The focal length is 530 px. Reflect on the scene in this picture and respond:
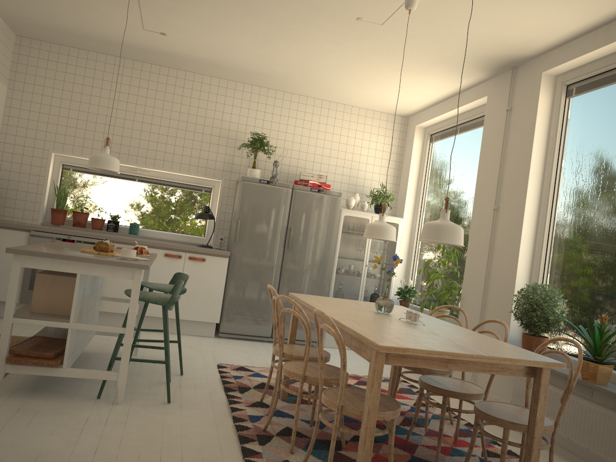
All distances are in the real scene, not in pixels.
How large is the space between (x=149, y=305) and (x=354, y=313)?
300 cm

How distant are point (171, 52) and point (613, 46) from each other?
4.03 meters

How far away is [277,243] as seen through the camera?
230 inches

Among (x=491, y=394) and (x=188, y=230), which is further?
(x=188, y=230)

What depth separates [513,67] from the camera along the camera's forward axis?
15.2 ft

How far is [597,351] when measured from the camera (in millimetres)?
3271

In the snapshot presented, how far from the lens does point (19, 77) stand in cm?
570

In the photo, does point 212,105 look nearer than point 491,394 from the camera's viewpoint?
No

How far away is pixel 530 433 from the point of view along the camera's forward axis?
2.45 m

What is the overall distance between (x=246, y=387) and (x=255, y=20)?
9.62 feet

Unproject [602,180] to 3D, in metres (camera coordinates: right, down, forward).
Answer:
(2.06, -0.33, 3.72)

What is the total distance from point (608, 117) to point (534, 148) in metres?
0.60

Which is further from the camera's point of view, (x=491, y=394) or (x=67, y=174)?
(x=67, y=174)

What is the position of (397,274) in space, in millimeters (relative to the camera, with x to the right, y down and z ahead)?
(1084, 569, 6471)

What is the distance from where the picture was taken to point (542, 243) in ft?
13.7

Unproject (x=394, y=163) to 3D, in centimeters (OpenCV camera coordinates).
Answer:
(109, -80, 672)

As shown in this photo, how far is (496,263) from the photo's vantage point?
449 cm

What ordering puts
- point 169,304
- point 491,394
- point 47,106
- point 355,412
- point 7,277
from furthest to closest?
point 47,106 > point 7,277 > point 491,394 > point 169,304 > point 355,412

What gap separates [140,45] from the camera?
214 inches

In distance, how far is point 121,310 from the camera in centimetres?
541

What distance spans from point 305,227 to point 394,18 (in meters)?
2.55

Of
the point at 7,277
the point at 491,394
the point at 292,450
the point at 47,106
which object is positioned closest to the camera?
the point at 292,450

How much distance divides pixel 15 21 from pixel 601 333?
5.75 metres
